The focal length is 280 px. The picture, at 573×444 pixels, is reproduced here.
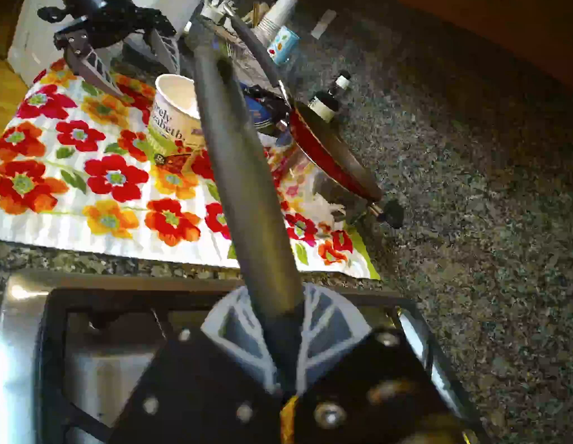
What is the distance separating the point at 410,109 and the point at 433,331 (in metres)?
0.46

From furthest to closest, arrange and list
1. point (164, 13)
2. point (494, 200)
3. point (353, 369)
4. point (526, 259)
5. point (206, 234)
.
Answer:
point (164, 13)
point (494, 200)
point (526, 259)
point (206, 234)
point (353, 369)

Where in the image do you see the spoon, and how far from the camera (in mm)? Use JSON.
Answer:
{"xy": [241, 172], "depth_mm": 93}

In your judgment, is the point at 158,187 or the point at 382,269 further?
the point at 382,269

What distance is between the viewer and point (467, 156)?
1.532 feet

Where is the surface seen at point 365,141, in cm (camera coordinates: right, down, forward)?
(19.6, -19.9, 65.9)

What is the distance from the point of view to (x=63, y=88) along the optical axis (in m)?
0.30

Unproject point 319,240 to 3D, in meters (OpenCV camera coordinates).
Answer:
(0.051, 0.030, 0.428)

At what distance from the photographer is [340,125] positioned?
73.6 centimetres

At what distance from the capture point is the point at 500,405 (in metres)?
0.35

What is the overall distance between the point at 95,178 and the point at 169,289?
15.3cm

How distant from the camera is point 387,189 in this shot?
1.936 feet

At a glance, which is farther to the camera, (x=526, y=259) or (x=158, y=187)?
(x=526, y=259)

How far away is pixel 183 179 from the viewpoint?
34.2 centimetres

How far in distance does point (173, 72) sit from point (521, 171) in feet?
1.79

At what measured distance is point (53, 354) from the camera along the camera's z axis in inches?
5.03

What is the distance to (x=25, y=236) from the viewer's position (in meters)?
0.18

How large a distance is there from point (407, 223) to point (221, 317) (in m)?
0.53
